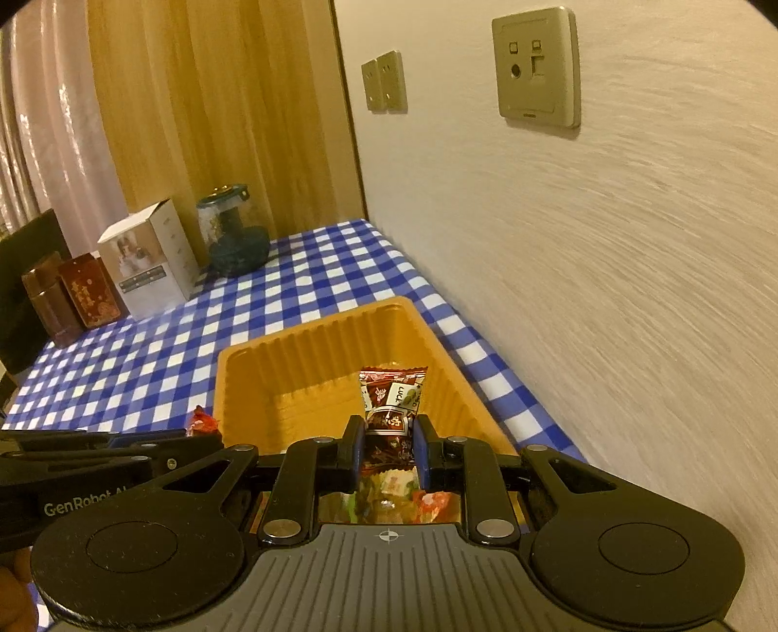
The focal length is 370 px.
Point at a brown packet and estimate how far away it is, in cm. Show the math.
Position in the image: (390, 391)
Opposite edges: (393, 369), (393, 468)
Size in pixels = 468 - 369 = 99 px
Real size: about 4.1 cm
Depth = focal length * real size / size in pixels = 370 * 4.1 / 99 = 15.3 cm
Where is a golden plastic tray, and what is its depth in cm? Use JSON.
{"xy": [287, 387], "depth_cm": 39.7}
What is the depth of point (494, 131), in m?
0.269
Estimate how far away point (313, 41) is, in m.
0.544
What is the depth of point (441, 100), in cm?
32.8
